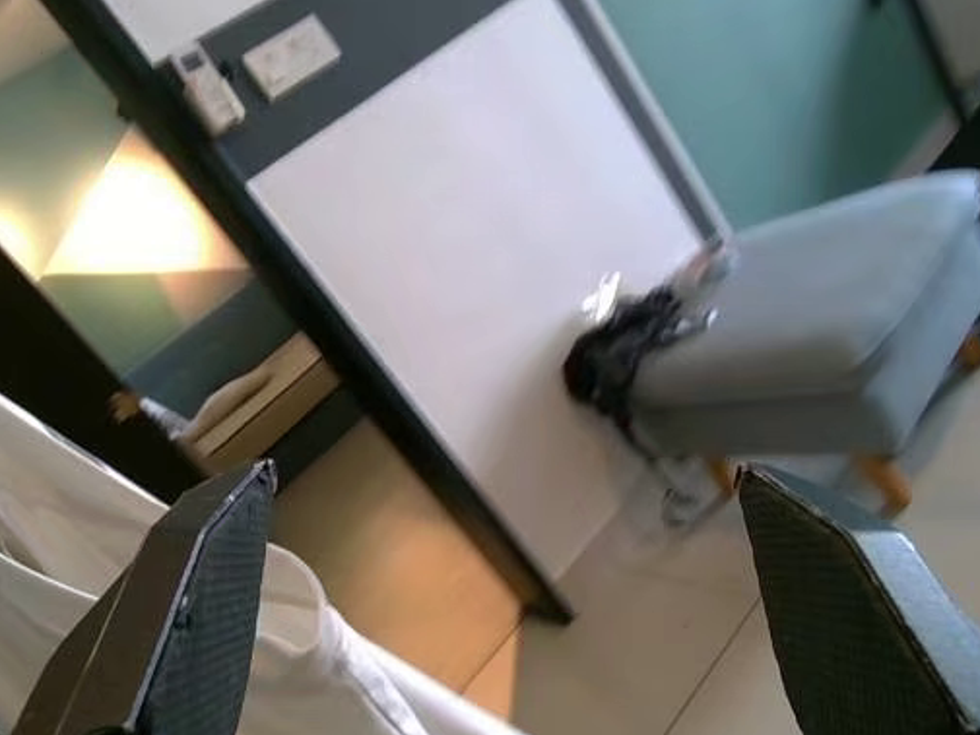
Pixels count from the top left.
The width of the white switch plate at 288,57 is 8 cm.
